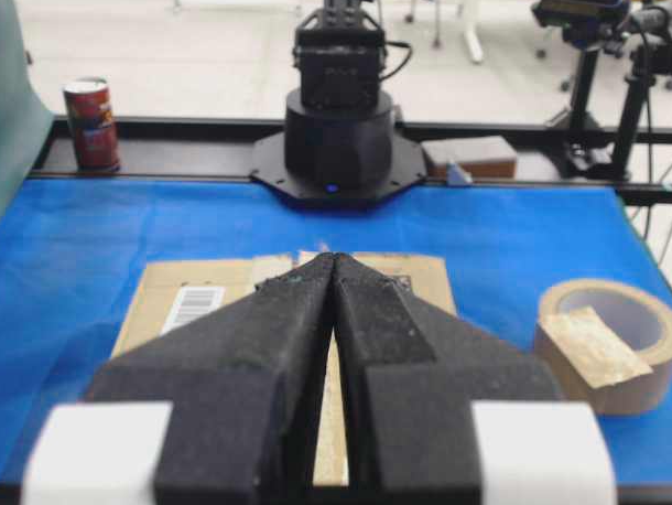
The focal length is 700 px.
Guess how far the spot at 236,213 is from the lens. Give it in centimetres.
Approximately 74.7 centimetres
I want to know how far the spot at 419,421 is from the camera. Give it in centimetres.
Approximately 6.6 centimetres
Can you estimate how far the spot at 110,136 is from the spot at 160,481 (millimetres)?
Approximately 836 millimetres
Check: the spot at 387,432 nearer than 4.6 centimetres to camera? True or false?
False
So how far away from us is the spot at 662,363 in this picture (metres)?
Approximately 0.496 metres
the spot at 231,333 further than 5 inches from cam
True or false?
False
